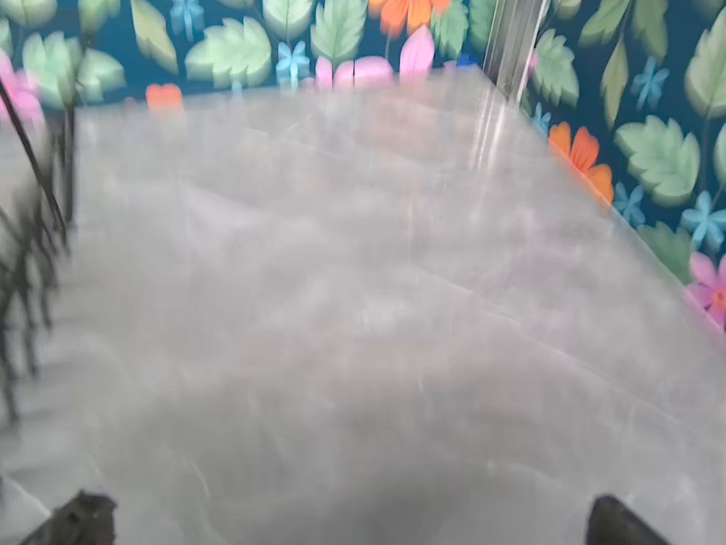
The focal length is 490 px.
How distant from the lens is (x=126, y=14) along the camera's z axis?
0.40m

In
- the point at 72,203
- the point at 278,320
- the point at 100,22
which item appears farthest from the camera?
the point at 100,22

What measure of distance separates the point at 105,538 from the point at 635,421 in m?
0.23

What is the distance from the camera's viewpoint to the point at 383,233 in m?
0.32

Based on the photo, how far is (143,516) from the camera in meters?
0.20

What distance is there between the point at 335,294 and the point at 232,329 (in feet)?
0.20

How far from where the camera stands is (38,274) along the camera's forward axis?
0.28 m

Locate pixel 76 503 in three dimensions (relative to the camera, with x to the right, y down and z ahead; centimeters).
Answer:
(-5.2, 3.9, 8.8)

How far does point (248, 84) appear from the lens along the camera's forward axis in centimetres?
46.3

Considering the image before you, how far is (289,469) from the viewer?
22.1 cm

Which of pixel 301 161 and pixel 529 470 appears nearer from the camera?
pixel 529 470

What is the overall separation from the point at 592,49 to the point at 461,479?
0.36 m

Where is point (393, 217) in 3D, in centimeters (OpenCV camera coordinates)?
(2.0, -3.6, 33.0)

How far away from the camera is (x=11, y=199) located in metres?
0.32

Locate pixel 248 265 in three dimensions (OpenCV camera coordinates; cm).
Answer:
(-7.0, -0.5, 29.6)

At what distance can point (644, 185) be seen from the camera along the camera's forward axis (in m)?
0.39

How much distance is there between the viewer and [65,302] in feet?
0.89

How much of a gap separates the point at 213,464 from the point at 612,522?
0.17 m

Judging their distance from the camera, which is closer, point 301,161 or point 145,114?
point 301,161

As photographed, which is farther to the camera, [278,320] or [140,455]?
[278,320]

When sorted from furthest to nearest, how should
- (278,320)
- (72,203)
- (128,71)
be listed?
(128,71), (72,203), (278,320)

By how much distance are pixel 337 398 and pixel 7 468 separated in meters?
0.15
